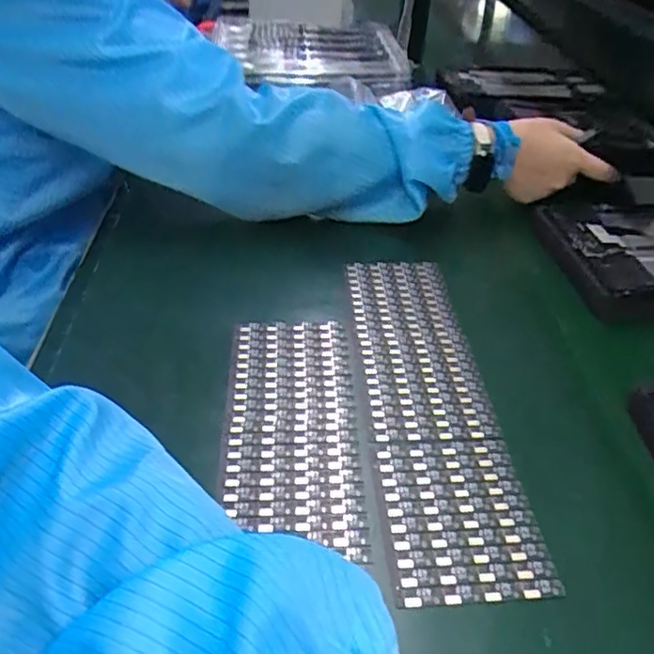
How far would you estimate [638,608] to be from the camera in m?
0.299

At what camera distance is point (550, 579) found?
306 millimetres

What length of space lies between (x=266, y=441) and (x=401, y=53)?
681mm

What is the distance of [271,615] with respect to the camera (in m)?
0.222

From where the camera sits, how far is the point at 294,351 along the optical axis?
1.436 ft

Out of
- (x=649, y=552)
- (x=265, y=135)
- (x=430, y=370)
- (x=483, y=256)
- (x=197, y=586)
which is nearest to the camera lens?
(x=197, y=586)

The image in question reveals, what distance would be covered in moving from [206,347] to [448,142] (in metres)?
0.278

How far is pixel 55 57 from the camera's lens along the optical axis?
0.534m

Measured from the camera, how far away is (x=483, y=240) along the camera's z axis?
563 millimetres

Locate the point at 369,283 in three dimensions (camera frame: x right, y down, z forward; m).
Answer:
(0.035, -0.036, 0.504)

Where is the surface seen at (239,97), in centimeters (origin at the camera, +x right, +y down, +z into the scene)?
(-7.3, -19.1, 51.1)

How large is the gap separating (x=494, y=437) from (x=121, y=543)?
227 mm

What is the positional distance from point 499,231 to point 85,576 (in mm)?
449

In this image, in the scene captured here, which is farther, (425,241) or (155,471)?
(425,241)

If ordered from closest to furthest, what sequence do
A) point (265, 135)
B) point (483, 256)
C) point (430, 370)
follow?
point (430, 370) → point (265, 135) → point (483, 256)

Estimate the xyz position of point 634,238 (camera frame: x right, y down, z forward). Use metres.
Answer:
(0.271, -0.078, 0.541)

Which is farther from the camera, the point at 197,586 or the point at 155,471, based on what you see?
the point at 155,471

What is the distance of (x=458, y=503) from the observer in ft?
1.117

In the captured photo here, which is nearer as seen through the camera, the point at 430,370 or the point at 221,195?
the point at 430,370

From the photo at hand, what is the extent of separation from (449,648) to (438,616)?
1.5 cm

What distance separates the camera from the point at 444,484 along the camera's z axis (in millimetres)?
350

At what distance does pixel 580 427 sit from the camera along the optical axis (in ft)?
1.406
